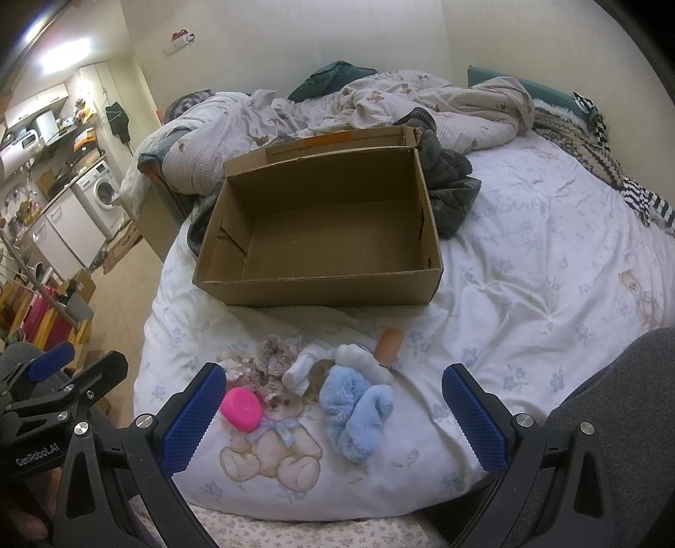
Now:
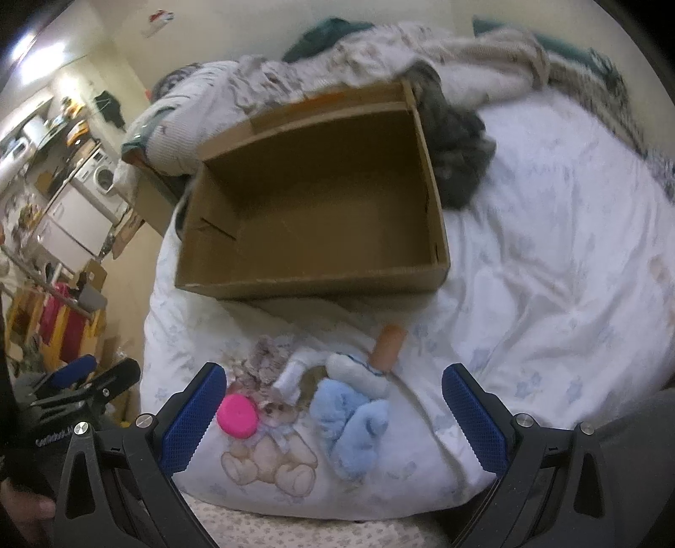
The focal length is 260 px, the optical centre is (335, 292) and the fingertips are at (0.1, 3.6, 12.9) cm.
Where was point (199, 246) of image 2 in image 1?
[217, 251]
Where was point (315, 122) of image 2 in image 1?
[326, 154]
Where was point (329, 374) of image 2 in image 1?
[339, 363]
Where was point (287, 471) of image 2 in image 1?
[291, 464]
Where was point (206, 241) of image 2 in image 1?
[223, 249]
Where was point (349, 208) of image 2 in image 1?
[352, 230]
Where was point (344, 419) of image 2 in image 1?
[352, 402]
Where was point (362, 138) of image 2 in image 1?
[369, 170]
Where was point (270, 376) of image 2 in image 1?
[280, 370]
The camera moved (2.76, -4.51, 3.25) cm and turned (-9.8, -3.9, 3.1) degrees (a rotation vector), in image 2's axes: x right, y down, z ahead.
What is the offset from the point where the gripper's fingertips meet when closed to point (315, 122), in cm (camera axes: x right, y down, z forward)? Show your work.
Match in image 1: (326, 154)
Lens distortion: too large to triangulate
Estimated depth: about 24.6 cm
Right of the camera: about -2.2 cm
Down from the camera: about -19.0 cm
Offset = (right, down, depth) - fingertips = (-2.2, -19.0, 24.6) - (0.1, 3.6, 12.9) = (-2.3, -22.6, 11.7) cm
Between the fingers? no
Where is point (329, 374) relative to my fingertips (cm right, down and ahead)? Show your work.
Match in image 1: (339, 363)
Lens distortion: small
Corrected for the turn = (339, 363) rotated by (9.8, 3.9, -3.1) degrees = (359, 316)
Parallax in y = 316 - 374 = -58 px
Pixels from centre = 316 - 292 = 24 px
Depth = (focal length * move down - pixels from centre * move ahead) / parallax = (260 * (-4.51) - 24 * 3.25) / (-58) = (-1172.6 - 78) / (-58) = -1250.6 / (-58) = 21.6 cm
Right of the camera: about -0.5 cm
Down from the camera: about 7.1 cm
Offset = (right, down, depth) - fingertips = (-0.5, 7.1, 21.6) - (0.1, 3.6, 12.9) = (-0.6, 3.5, 8.7) cm
Between the fingers? no
